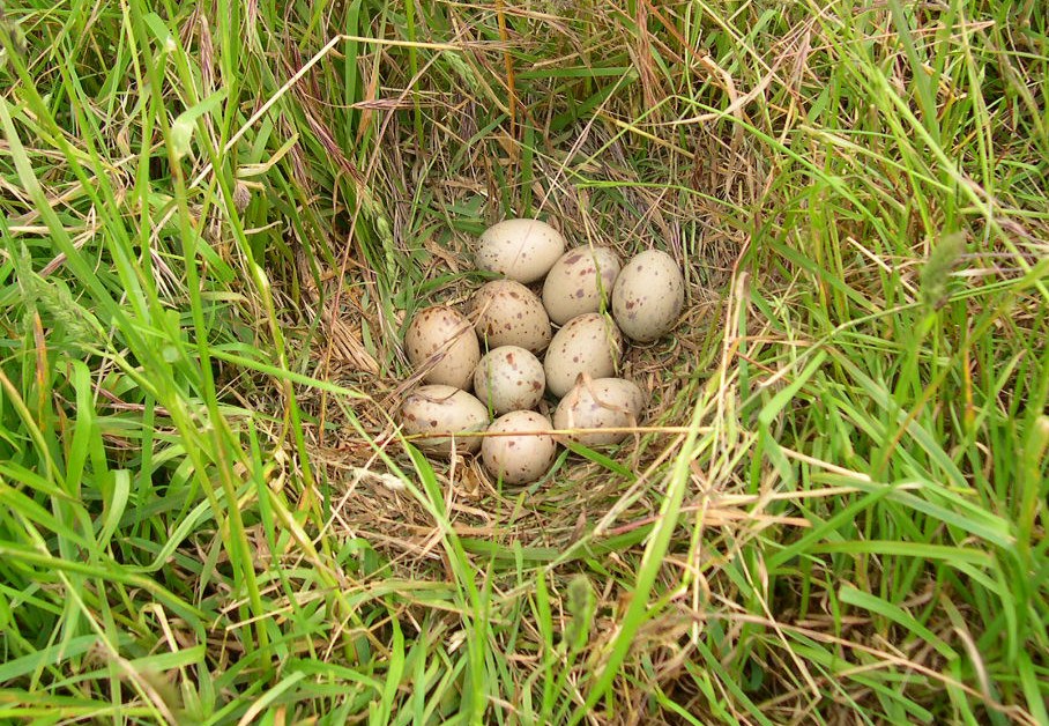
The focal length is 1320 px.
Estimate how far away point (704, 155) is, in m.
0.519
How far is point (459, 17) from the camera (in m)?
0.518
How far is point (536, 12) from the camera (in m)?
0.509
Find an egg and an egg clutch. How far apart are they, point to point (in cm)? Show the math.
Egg: at (648, 296), depth ≈ 51.3 cm
Egg clutch: at (532, 339), depth ≈ 54.2 cm
Difference in the image plane ≈ 4.8 cm
Depth difference = 54.2 - 51.3 = 2.9 cm
Total distance = sqrt(difference in the image plane^2 + depth difference^2) = sqrt(4.8^2 + 2.9^2) = 5.6 cm
